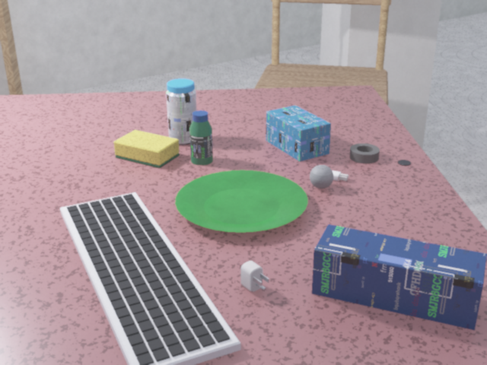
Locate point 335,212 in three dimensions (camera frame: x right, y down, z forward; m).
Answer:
(0.153, 0.050, 1.084)

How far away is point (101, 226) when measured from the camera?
1.02 metres

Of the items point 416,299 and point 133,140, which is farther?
point 133,140

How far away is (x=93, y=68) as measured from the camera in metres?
3.61

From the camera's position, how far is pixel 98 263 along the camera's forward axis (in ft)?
3.03

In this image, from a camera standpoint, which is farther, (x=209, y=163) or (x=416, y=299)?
(x=209, y=163)

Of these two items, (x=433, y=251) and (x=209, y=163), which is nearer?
(x=433, y=251)

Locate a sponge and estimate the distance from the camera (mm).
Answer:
(147, 148), 1238 mm

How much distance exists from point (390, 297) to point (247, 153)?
0.54 meters

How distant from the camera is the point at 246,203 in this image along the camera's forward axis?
43.53 inches

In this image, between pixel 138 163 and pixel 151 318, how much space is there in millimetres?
503

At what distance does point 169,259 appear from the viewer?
927mm

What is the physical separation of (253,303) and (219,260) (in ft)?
0.38

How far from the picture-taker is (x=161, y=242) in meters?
0.97

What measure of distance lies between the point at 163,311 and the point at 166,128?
667 millimetres

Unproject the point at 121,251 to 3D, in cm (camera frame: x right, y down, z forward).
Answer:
(-17.8, 10.1, 94.8)

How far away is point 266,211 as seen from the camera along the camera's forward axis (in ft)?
3.55

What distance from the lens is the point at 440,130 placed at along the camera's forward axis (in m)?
3.04
